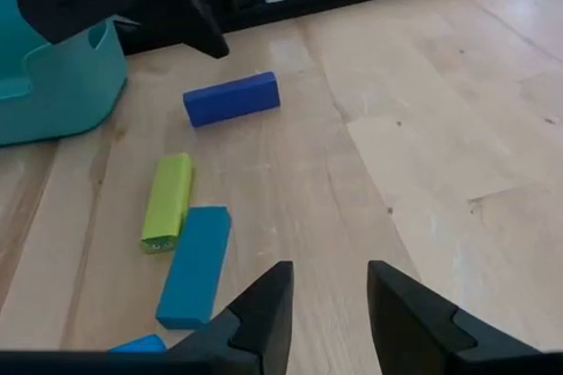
(1) How should the yellow-green bar seen at x=168, y=201 be displaced, using the camera's left/right, up/down and forward/back directions, so that it sits where the teal bar seen at x=196, y=265 is? Answer in inches.
Solution: right 1.1; down 1.4; back 1.4
(2) Is the width of the yellow-green bar seen at x=168, y=201 over 2 inches? (Y/N)
Solution: N
(3) Is the 0.7 inches opening of the gripper too small for the teal bar seen at x=196, y=265? (Y/N)
Solution: Y
